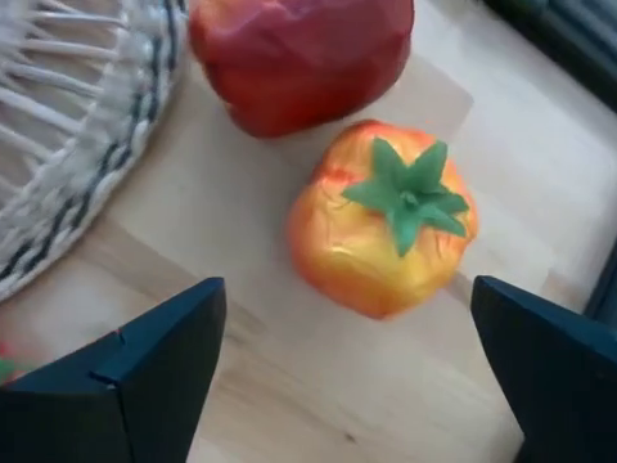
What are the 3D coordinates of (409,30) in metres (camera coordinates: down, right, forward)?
(-0.078, 0.039, 0.161)

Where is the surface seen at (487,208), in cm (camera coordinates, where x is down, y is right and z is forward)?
(-1.2, 9.9, 22.6)

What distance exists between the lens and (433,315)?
214 mm

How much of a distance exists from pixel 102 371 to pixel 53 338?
14.3 centimetres

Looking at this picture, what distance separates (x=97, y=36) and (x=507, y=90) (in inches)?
8.49

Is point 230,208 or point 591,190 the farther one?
point 591,190

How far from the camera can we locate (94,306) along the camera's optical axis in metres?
0.184

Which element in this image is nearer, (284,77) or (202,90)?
(284,77)

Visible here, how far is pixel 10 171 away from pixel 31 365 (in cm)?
8.2

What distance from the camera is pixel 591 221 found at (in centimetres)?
23.8

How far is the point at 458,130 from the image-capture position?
8.96 inches

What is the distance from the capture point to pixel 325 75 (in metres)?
0.153

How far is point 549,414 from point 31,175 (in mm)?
204

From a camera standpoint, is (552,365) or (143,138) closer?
(552,365)

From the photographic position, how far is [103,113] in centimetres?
18.7

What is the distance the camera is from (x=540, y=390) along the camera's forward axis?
79 millimetres

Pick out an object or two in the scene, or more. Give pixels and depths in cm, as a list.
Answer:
- red apple [301,58]: 15.0 cm
- woven mat [34,153]: 18.2 cm
- orange-yellow tomato [381,238]: 14.7 cm

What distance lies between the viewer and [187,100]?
20.0 centimetres
